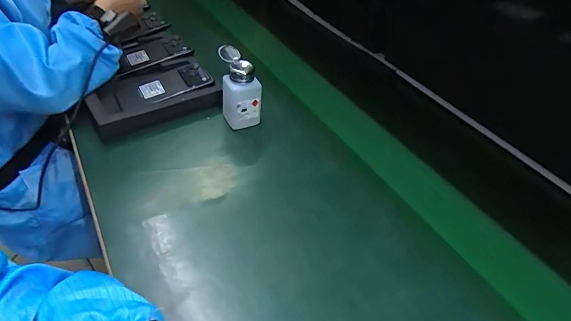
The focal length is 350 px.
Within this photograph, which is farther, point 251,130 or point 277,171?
point 251,130

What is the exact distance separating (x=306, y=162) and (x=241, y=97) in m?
0.142

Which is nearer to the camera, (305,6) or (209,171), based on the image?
(209,171)

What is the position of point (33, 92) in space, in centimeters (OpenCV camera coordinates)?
(-37.0, -10.0, 50.3)

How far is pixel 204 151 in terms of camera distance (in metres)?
0.543

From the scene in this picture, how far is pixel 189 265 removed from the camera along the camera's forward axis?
399mm

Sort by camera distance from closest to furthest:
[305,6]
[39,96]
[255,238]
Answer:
1. [255,238]
2. [39,96]
3. [305,6]

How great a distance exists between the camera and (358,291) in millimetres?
400

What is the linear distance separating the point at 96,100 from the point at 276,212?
0.354 metres

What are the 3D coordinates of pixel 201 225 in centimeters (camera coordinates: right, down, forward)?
(-10.8, 8.3, 44.0)

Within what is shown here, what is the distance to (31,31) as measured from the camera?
490 millimetres

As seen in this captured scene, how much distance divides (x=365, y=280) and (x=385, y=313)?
0.040 metres

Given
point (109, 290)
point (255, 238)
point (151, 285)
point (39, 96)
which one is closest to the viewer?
point (109, 290)

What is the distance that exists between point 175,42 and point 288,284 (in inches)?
20.79

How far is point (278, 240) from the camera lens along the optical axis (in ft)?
1.444

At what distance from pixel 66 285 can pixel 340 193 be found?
0.337m

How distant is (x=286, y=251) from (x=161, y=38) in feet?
1.703

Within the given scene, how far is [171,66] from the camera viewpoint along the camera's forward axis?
0.638 metres

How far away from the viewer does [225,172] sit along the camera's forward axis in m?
0.512

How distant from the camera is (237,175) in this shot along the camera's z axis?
510mm

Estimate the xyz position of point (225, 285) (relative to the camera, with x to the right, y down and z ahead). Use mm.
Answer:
(-68, 142, 390)

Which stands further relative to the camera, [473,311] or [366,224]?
[366,224]

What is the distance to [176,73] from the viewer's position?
2.027 feet
